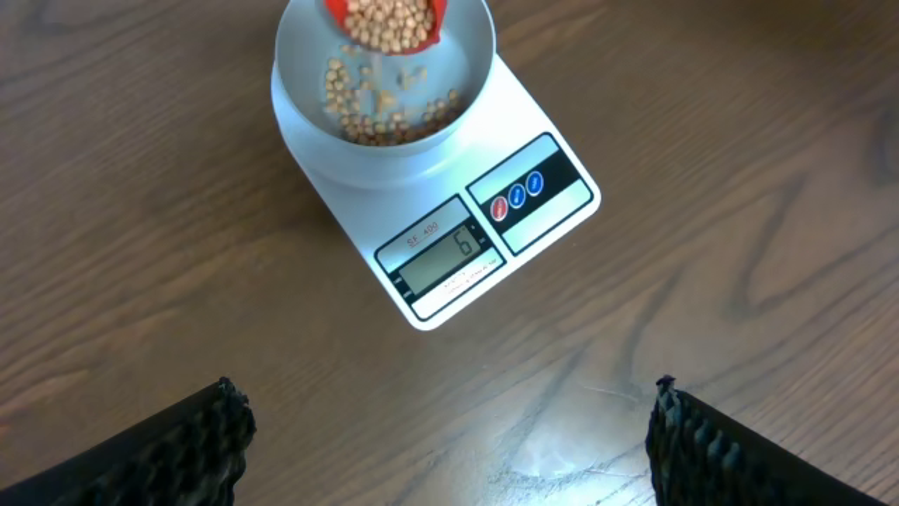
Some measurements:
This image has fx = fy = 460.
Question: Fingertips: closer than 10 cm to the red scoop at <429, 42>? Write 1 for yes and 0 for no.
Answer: 0

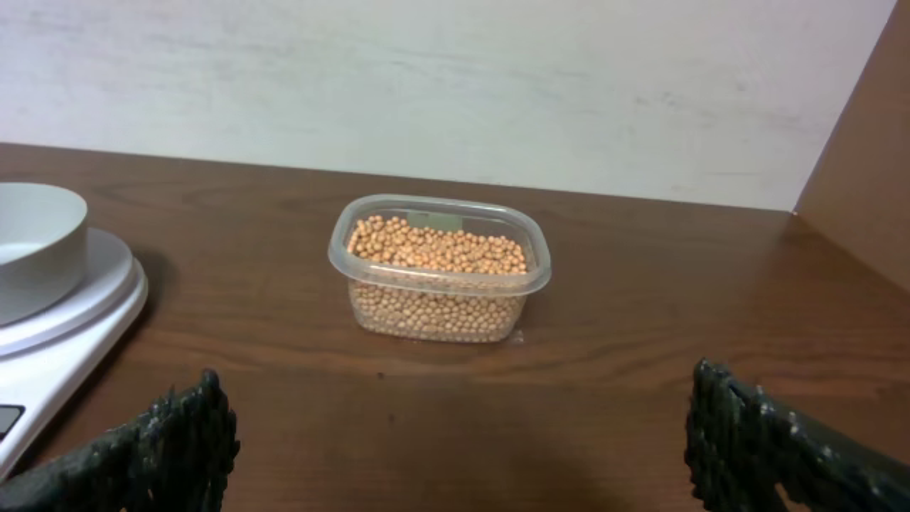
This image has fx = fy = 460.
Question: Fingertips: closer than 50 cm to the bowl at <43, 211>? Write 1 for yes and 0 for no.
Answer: 1

